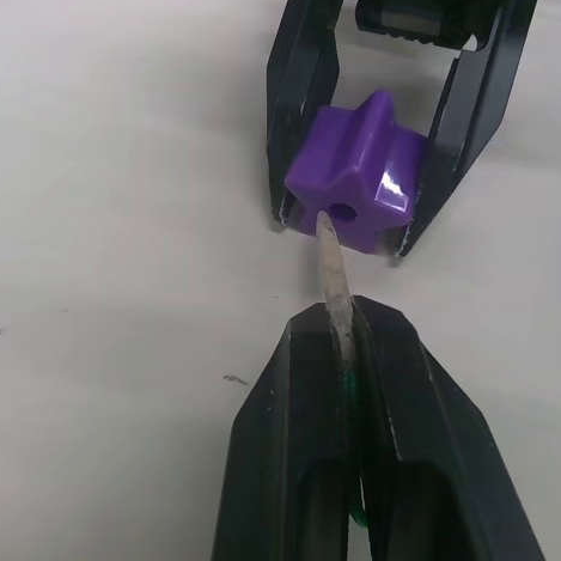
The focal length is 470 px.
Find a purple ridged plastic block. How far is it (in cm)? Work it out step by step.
Pixel: (354, 187)
Edges: (302, 147), (416, 185)
Apparent span = sqrt((416 - 302)^2 + (185 - 147)^2) = 120 px
Physical span: about 3.2 cm
Distance = focal length * physical span / apparent span = 470 * 3.2 / 120 = 12.5 cm
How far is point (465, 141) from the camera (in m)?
0.113
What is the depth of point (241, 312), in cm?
12.4
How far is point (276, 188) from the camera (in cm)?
13.3
